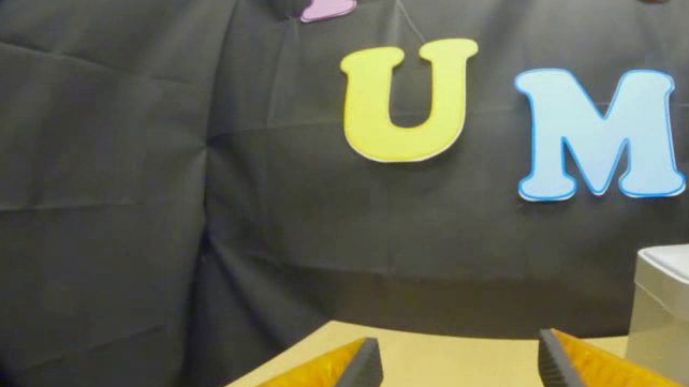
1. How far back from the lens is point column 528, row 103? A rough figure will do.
In camera coordinates, point column 528, row 103 has a depth of 60 cm.
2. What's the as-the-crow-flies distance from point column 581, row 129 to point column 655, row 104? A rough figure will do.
Measured point to point, point column 581, row 129 and point column 655, row 104 are 18 cm apart.
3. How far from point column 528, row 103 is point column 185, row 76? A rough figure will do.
Going straight from point column 185, row 76 to point column 528, row 103 covers 95 cm.
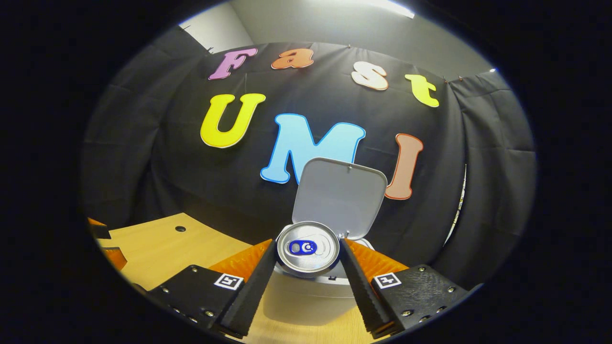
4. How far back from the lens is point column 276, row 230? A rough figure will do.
In camera coordinates, point column 276, row 230 has a depth of 57 cm.
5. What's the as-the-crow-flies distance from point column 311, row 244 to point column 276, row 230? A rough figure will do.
Measured point to point, point column 311, row 244 and point column 276, row 230 are 49 cm apart.
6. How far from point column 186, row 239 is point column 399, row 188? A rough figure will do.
Going straight from point column 399, row 188 to point column 186, row 239 covers 90 cm.
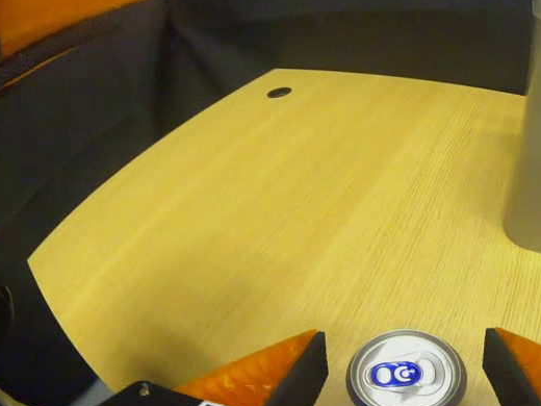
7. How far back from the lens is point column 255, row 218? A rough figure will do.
In camera coordinates, point column 255, row 218 has a depth of 41 cm.
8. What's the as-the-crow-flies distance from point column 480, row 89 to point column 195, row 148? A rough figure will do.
Measured point to point, point column 480, row 89 and point column 195, row 148 are 55 cm apart.
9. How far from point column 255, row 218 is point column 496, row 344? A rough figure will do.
Going straight from point column 496, row 344 to point column 255, row 218 covers 33 cm.
